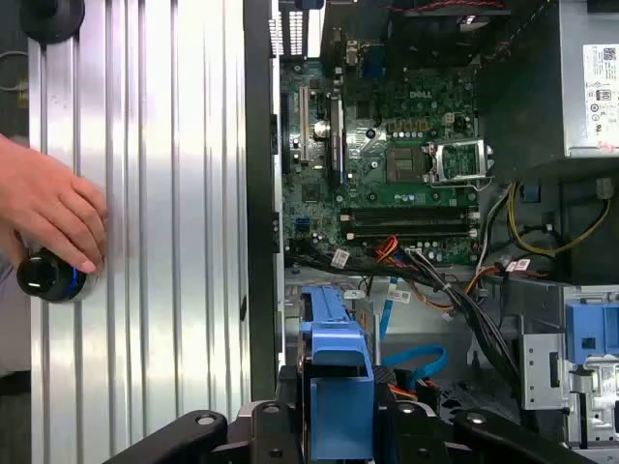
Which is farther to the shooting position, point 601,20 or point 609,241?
point 609,241

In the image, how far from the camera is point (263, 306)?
0.945 ft

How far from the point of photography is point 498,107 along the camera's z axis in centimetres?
41.2

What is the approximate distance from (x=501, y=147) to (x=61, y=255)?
0.487 metres

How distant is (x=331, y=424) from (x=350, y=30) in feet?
1.260

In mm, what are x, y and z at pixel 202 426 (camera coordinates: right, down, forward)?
(-28, 51, 102)

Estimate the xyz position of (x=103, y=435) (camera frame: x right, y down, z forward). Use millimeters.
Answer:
(-245, 239, 456)

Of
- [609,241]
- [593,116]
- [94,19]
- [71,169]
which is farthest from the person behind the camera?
[94,19]

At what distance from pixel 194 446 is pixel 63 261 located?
39.8cm

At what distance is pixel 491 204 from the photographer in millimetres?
459

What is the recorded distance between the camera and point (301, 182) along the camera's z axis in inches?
17.63

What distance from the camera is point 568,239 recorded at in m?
0.446

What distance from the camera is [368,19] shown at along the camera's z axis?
1.217 feet

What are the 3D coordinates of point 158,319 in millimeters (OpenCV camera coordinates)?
(-179, 100, 460)

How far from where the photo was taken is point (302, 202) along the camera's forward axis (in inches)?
17.60

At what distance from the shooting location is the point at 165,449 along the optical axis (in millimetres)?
91

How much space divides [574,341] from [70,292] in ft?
1.615

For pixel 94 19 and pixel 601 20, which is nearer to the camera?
pixel 601 20

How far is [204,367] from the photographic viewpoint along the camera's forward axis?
1.509ft

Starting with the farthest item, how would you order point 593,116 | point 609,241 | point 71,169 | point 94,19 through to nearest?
1. point 94,19
2. point 71,169
3. point 609,241
4. point 593,116

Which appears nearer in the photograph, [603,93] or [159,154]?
[603,93]

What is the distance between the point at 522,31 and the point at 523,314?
0.272 metres

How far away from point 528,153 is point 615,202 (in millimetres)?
111
